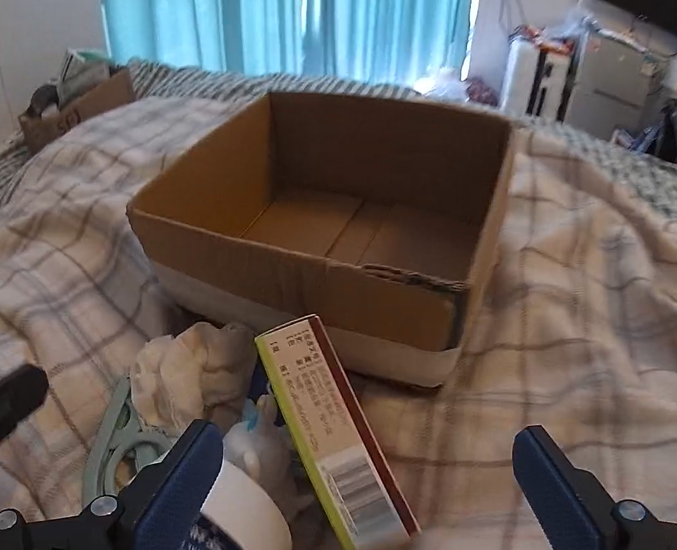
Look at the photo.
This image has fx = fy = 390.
### quick q: point (674, 503) farther from cam than point (176, 456)?
Yes

### For this photo, is point (124, 291) or point (431, 448) closer to the camera?
Point (431, 448)

### please estimate depth for point (226, 423)
Give it in meters.
0.236 meters

